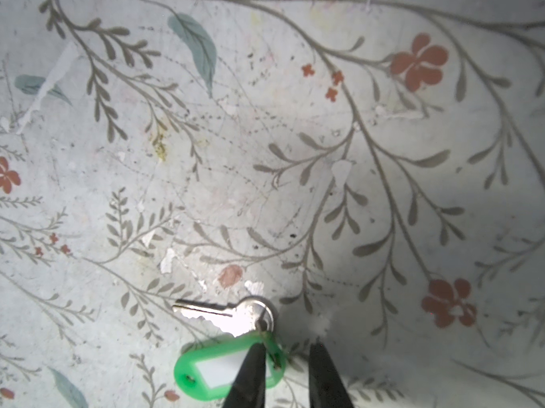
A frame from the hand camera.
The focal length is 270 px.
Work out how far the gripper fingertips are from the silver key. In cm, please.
2.2 cm

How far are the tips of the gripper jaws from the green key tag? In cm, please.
3.7 cm

